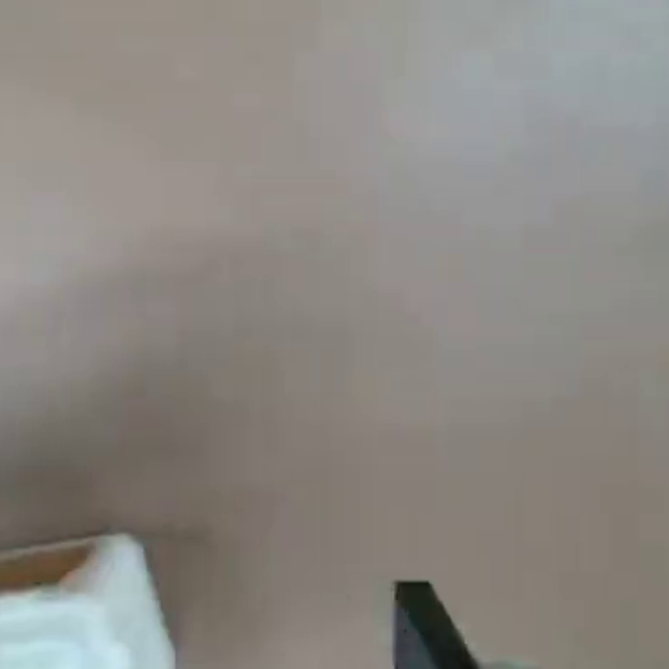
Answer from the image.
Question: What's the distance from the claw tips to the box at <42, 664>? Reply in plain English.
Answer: Right now, the box at <42, 664> is 34.1 cm from the gripper tips.

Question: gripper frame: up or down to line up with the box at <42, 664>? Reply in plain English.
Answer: In the gripper's frame, the vertical direction toward the box at <42, 664> is down.

